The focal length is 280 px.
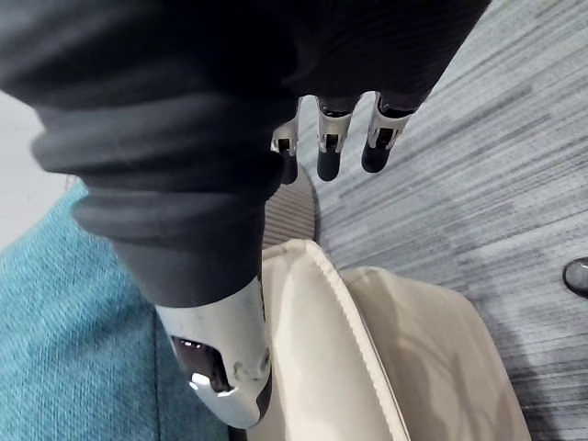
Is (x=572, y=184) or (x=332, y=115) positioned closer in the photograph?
(x=332, y=115)

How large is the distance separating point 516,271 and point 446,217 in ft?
0.491

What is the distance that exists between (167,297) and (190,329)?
0.011 metres

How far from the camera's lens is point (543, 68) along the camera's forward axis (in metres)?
0.512

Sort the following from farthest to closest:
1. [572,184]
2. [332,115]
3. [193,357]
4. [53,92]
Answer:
[572,184]
[332,115]
[193,357]
[53,92]

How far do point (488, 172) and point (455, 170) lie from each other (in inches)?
2.25

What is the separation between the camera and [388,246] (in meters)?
0.615

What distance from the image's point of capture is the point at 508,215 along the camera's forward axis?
50.5 cm

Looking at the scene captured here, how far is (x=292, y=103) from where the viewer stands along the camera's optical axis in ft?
0.200

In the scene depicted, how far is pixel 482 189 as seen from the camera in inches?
21.14

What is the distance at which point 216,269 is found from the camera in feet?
0.217

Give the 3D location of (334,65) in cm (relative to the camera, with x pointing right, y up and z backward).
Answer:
(1.1, 3.8, -6.4)

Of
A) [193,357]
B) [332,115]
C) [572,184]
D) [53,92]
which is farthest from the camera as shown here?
[572,184]

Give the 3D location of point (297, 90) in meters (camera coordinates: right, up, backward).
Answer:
(0.002, 0.031, -0.062)

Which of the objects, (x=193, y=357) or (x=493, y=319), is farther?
(x=493, y=319)

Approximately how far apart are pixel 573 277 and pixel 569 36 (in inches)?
17.61

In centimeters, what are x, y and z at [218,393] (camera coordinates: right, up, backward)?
(-2.0, -4.8, -8.1)

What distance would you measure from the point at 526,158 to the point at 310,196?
0.456 meters

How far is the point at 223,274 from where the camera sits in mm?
67

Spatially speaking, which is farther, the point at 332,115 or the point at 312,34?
the point at 332,115

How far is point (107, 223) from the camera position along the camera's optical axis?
58 millimetres

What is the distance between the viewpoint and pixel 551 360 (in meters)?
0.425

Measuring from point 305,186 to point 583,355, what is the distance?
62.4cm
